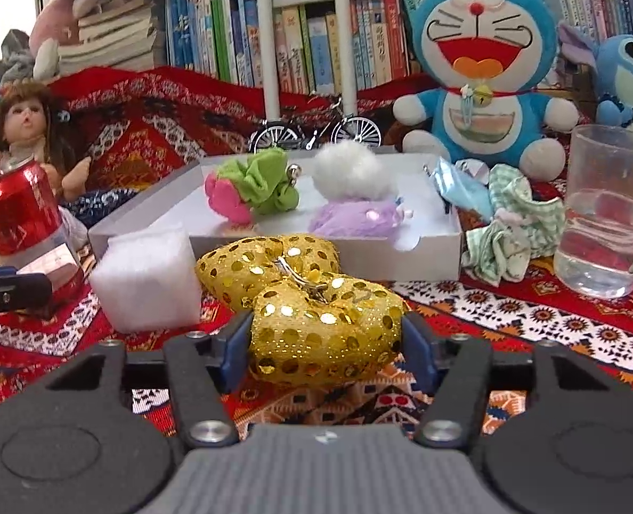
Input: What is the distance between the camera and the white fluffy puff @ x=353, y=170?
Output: Measured from the camera, the white fluffy puff @ x=353, y=170 is 300 millimeters away.
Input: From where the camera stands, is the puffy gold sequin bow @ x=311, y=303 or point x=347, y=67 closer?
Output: Comparing the puffy gold sequin bow @ x=311, y=303 with point x=347, y=67, the nearer to the camera is the puffy gold sequin bow @ x=311, y=303.
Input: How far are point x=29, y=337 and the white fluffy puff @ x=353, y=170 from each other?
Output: The direct distance between point x=29, y=337 and the white fluffy puff @ x=353, y=170 works out to 285 millimeters.
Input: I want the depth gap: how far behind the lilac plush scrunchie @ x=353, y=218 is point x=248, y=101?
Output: The depth of point x=248, y=101 minus the depth of the lilac plush scrunchie @ x=353, y=218 comes out to 274 millimeters.
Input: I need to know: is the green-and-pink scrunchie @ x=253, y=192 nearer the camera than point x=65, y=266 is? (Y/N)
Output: N
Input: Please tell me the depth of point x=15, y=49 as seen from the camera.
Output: Relative to the camera, point x=15, y=49 sits at a depth of 563 millimeters.
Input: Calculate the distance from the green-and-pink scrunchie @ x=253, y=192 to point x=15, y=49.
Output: Straight-line distance, the green-and-pink scrunchie @ x=253, y=192 to point x=15, y=49: 723 millimeters.
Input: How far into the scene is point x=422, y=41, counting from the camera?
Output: The range from the camera to point x=422, y=41 is 395 millimeters.
